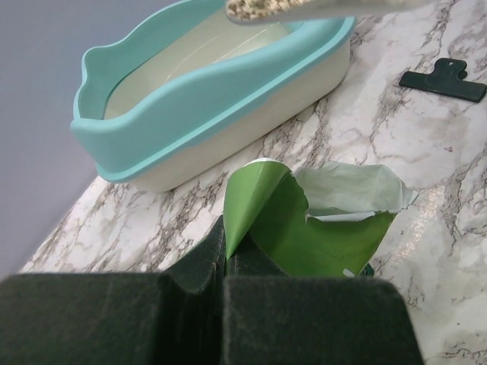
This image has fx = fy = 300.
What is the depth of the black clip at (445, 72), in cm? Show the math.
Actual size ≈ 4.9 cm
Edge pixels: (441, 95), (449, 58)
Apparent size = √((449 − 441)² + (95 − 58)²) = 38 px
Distance = focal length × actual size / apparent size = 300 × 4.9 / 38 = 38.7 cm
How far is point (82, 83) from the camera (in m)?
0.54
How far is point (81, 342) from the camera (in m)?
0.03
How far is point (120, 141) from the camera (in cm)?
41.4
